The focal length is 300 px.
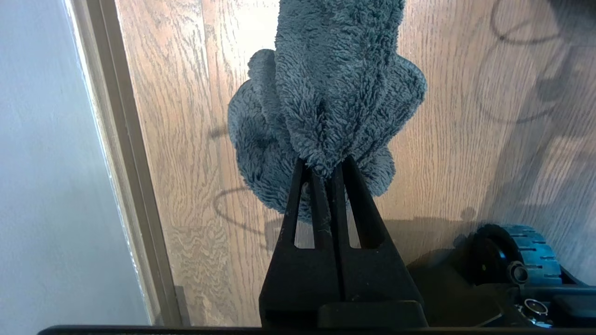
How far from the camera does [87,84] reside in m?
0.400

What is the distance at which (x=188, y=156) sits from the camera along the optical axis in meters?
0.527

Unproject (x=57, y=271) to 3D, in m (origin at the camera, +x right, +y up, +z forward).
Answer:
(-0.305, -0.126, 0.379)

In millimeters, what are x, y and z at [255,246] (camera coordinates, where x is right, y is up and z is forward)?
(-87, -150, 604)

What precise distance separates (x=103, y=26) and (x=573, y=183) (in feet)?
2.598

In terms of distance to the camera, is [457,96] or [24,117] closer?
[24,117]

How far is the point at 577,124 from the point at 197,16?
62.0 centimetres

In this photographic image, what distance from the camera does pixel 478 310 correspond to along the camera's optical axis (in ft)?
1.330

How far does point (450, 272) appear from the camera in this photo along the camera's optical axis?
568 mm

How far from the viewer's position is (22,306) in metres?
0.338

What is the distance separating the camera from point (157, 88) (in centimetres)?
47.8

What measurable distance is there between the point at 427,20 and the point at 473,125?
18.7 cm

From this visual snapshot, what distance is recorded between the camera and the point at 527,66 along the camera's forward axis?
46.0 cm

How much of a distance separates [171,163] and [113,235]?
145mm

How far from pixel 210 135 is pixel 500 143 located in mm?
487

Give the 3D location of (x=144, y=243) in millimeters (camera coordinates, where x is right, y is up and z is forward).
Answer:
(-272, -127, 532)

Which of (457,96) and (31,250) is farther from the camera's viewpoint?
(457,96)

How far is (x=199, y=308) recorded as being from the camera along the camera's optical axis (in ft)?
2.232

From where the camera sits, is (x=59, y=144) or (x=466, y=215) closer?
(x=59, y=144)

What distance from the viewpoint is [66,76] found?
370 mm

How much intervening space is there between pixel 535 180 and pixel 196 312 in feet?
2.407
